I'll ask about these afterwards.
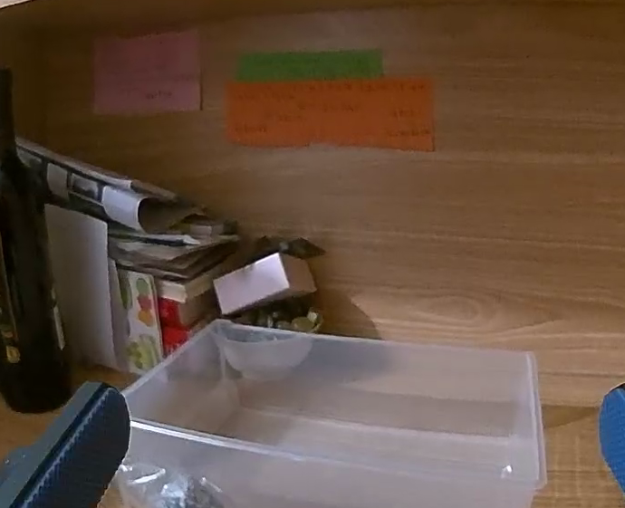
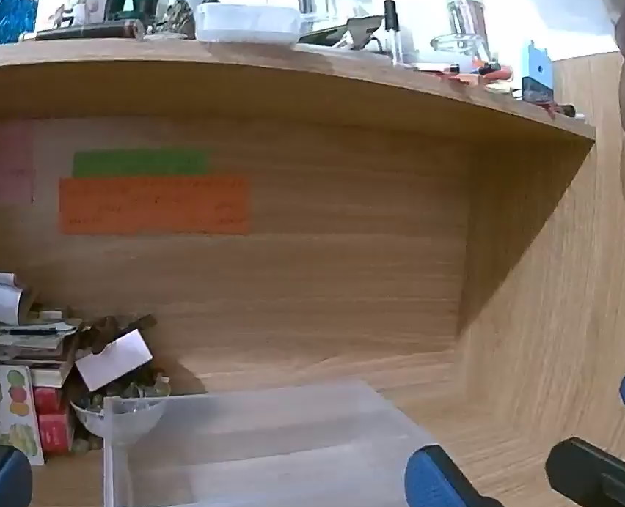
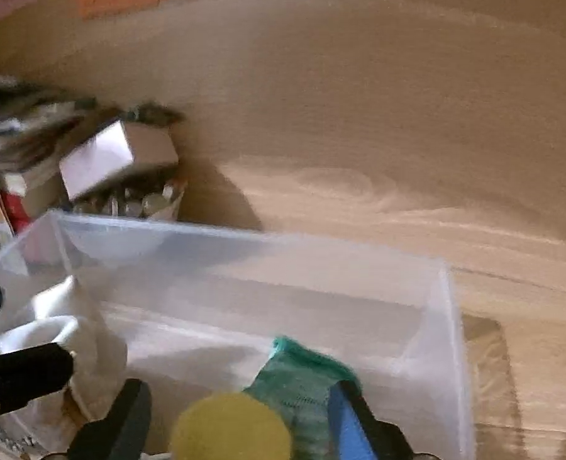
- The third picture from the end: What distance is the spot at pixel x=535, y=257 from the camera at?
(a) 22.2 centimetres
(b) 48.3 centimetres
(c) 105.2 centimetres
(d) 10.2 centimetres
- (b) 48.3 centimetres
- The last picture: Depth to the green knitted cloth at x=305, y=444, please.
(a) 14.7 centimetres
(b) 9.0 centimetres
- (a) 14.7 centimetres
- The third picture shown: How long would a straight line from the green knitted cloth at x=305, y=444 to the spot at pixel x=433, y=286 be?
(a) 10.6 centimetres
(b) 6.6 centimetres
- (a) 10.6 centimetres
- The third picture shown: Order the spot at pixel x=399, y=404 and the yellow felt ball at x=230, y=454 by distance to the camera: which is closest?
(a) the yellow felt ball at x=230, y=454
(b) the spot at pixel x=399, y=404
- (a) the yellow felt ball at x=230, y=454
